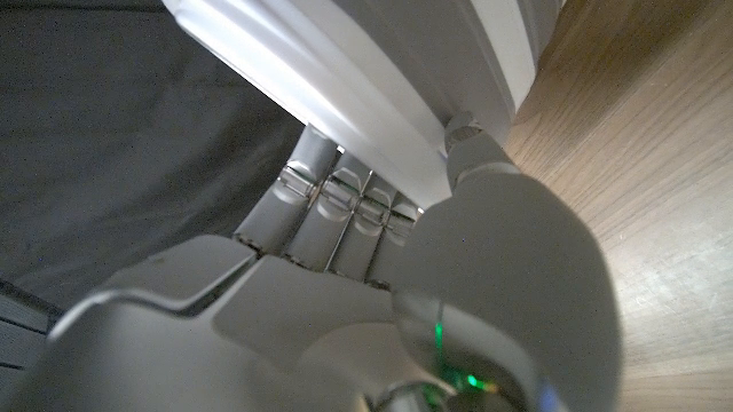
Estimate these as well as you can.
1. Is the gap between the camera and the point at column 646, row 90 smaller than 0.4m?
yep
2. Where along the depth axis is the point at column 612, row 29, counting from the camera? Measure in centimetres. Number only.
22.5
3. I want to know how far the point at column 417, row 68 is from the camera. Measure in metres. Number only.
0.098
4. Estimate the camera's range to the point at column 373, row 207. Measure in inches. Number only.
4.7
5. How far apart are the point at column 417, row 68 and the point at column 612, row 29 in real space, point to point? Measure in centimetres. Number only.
25.4
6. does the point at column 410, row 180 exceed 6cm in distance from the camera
yep
